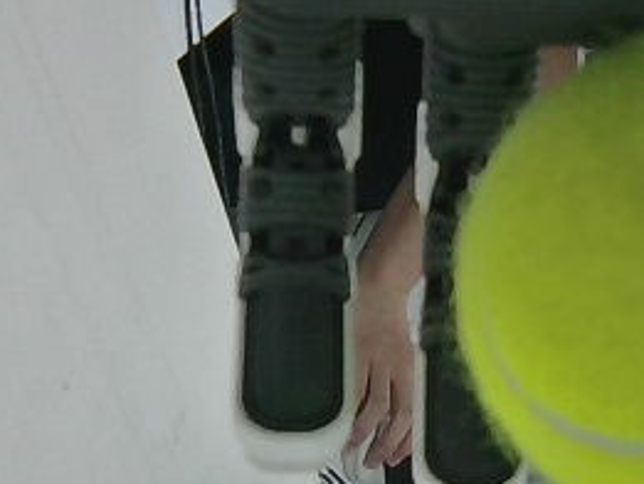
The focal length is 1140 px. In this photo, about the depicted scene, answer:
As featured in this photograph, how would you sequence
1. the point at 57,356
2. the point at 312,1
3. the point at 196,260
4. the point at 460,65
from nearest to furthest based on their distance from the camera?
the point at 312,1, the point at 460,65, the point at 57,356, the point at 196,260

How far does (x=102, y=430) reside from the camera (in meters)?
0.501

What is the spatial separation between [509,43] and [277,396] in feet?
0.231

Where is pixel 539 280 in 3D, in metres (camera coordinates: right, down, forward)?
(0.021, 0.004, 0.110)

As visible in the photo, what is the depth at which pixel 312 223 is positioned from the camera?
17.8 centimetres

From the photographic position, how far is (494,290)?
0.113 meters

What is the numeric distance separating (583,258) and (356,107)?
7.2cm

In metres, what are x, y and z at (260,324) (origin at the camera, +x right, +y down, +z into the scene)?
(-0.009, 0.013, 0.180)

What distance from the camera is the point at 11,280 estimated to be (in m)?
0.456

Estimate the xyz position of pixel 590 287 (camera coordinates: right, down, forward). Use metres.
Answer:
(0.026, 0.004, 0.107)

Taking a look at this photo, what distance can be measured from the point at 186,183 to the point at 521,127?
1.620ft

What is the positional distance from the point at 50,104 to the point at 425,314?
34.1 centimetres

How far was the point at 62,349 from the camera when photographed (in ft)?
1.578

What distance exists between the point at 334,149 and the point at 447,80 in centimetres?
2.5

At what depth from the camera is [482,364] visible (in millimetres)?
118

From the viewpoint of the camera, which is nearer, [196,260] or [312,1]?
[312,1]

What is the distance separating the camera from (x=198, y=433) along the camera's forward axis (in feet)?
1.924

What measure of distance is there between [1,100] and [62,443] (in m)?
0.135

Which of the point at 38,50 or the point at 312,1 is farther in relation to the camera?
the point at 38,50

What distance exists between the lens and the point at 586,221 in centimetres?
10.7

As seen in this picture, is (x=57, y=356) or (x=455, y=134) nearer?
(x=455, y=134)

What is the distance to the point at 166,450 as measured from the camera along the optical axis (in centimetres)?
55.1

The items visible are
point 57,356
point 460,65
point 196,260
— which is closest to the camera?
point 460,65
